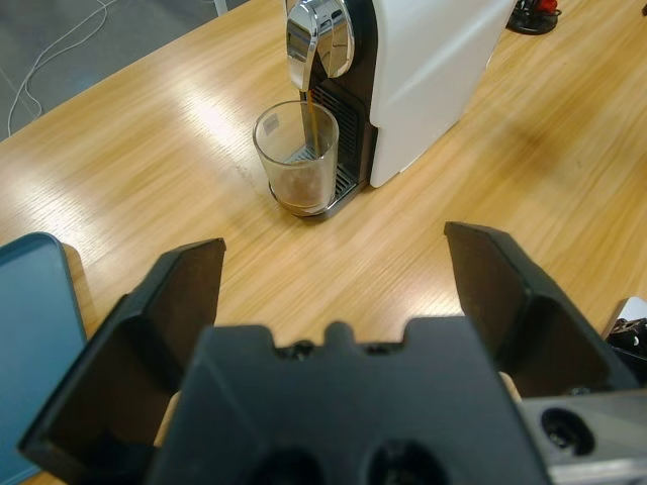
depth of the coffee at (299,189)
I need it in m. No need to be exact.
=> The distance from the camera to the coffee at (299,189) is 0.28 meters.
Estimate the distance between the camera and the chrome spout at (318,39). I need it in m. No need to be exact.
=> From the look of it, the chrome spout at (318,39) is 0.20 meters from the camera.
Say which is nearer to the lens: the point at (534,360) or the point at (606,180).
=> Between the point at (534,360) and the point at (606,180), the lens is nearest to the point at (534,360).
What distance separates the point at (39,130) from the camera? I need it in m. No need to be exact.
=> The point at (39,130) is at a depth of 0.39 meters.
Relative to the camera, is the point at (302,328) nearer than the point at (142,65)?
=> yes
how far away is the point at (506,261) from the camera in this shot
I need it in m. No need to be exact.
=> The distance from the camera to the point at (506,261) comes out to 0.08 meters.
camera to the point at (186,134) distance pls
I need it in m. No need to be exact.
=> Seen from the camera, the point at (186,134) lies at a depth of 0.39 meters.
Measure the coffee at (299,189) to the chrome spout at (318,39), straight line. I need it in m. No need to be exact.
=> The distance from the coffee at (299,189) to the chrome spout at (318,39) is 0.11 meters.
